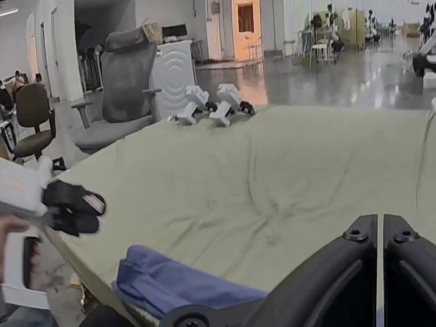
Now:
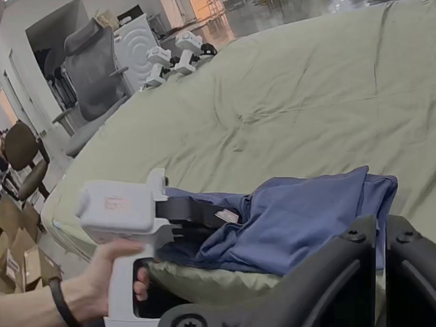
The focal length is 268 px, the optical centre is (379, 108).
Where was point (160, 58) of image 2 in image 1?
[197, 98]
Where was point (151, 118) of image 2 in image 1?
[175, 161]
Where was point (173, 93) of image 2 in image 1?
[203, 142]
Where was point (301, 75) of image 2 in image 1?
[342, 177]
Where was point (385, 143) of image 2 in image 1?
hidden
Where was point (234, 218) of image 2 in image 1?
hidden
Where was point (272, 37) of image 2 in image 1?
[313, 119]
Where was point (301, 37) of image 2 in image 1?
[343, 129]
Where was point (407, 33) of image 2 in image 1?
out of view
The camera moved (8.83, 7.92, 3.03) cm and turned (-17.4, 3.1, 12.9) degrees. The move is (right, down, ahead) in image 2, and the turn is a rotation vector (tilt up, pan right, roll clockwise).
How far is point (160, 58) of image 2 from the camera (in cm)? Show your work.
Same point in image 1: (197, 98)
Lens distortion: too large to triangulate
Depth by eye ≈ 101.7 cm
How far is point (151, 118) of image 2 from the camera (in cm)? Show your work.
Same point in image 1: (175, 161)
Lens distortion: too large to triangulate
Depth by eye ≈ 70.6 cm
